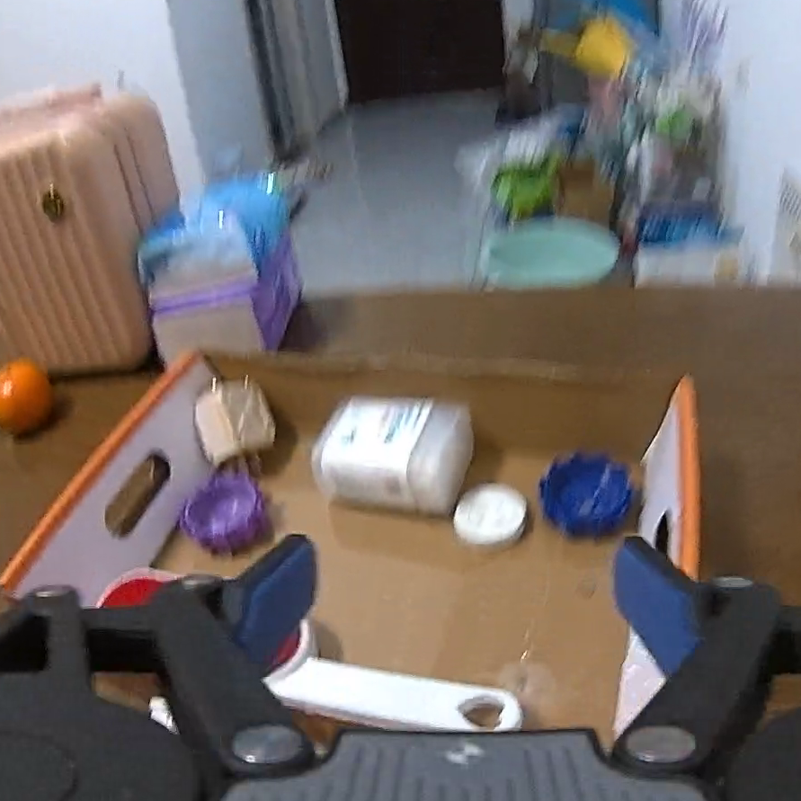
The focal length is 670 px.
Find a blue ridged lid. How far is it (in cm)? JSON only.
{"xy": [590, 493], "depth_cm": 37.3}
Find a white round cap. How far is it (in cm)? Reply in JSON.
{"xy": [490, 515], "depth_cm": 37.9}
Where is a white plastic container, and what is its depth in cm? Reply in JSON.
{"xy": [393, 451], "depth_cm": 38.1}
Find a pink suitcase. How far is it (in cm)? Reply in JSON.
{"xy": [25, 244], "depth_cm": 46.8}
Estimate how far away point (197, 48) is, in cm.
248.7
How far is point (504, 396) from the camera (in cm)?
40.3
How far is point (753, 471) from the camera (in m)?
0.401
